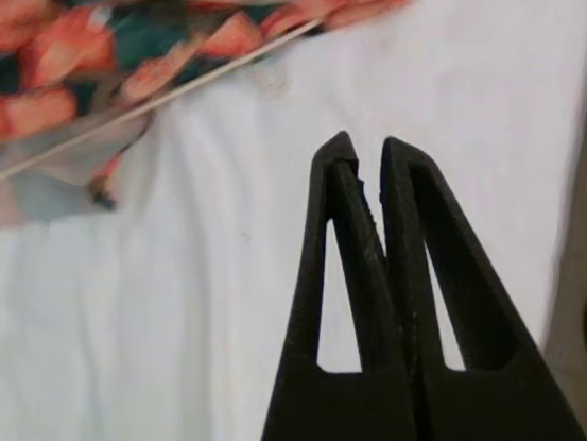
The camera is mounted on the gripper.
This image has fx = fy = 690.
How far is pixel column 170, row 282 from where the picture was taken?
About 42.7 centimeters from the camera.

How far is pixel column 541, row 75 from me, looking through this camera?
About 52.8 centimeters.

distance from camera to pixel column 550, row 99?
I'd estimate 52.8 centimeters.

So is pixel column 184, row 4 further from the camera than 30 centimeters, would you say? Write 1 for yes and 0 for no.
1

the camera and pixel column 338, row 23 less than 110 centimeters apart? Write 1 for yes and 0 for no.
1

